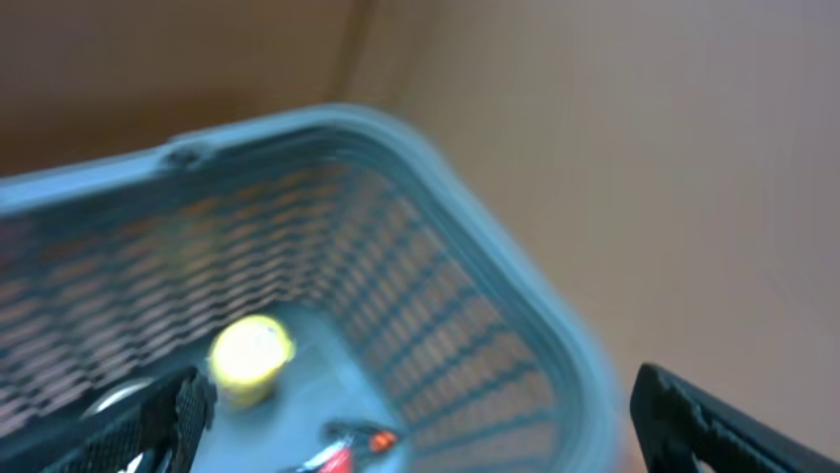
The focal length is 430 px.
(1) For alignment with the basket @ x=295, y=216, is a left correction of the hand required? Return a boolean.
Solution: True
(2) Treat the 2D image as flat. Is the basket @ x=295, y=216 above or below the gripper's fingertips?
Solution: Above
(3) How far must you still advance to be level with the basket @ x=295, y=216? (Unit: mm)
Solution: 280 millimetres
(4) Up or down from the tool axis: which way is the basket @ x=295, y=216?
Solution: Down
